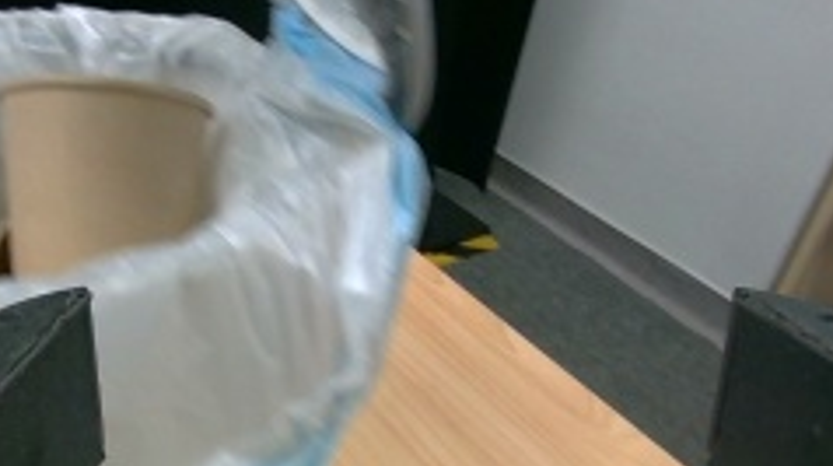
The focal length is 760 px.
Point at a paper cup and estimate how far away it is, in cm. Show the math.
Position in the image: (103, 138)
Edges: (9, 178), (208, 167)
Size in pixels = √((208 − 9)² + (178 − 167)²) = 199 px
Actual size ≈ 6.3 cm
Depth = focal length × actual size ÷ size in pixels = 760 × 6.3 ÷ 199 = 24.1 cm
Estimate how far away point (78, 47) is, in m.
0.299
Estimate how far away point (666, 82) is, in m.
1.489
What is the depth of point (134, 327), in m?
0.173
